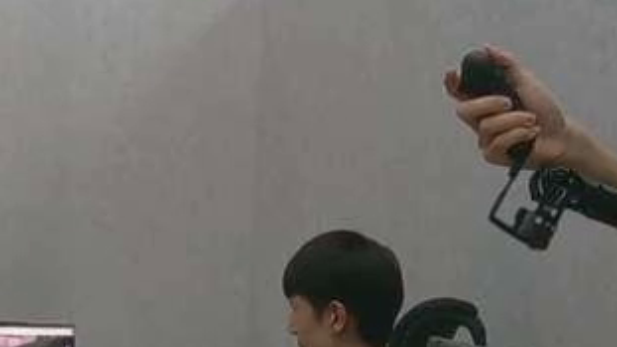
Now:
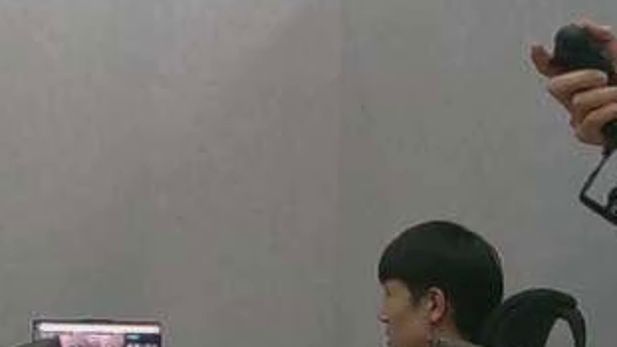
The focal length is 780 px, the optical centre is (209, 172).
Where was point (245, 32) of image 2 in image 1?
[165, 35]
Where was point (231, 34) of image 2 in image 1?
[151, 36]
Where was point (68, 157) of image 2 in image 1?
out of view
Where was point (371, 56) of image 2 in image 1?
[290, 63]
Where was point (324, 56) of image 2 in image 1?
[243, 61]
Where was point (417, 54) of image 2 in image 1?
[334, 64]
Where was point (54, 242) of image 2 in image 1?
out of view
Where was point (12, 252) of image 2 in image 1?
out of view
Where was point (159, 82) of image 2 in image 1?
[78, 82]
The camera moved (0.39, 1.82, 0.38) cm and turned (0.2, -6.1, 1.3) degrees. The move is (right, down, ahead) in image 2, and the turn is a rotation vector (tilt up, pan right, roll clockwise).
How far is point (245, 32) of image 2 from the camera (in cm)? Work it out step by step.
Match in image 1: (165, 35)
Lens distortion: small
With the camera's turn undone = (165, 35) rotated by (-0.2, 6.1, -1.3) degrees = (245, 38)
Shift in y = 38 - 32 = 6 px, too small to triangulate
Estimated depth ≈ 250.6 cm
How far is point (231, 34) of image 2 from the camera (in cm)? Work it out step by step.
Match in image 1: (151, 36)
Lens distortion: small
With the camera's turn undone = (151, 36) rotated by (-0.2, 6.1, -1.3) degrees = (231, 40)
Shift in y = 40 - 34 = 6 px, too small to triangulate
Estimated depth ≈ 249.1 cm
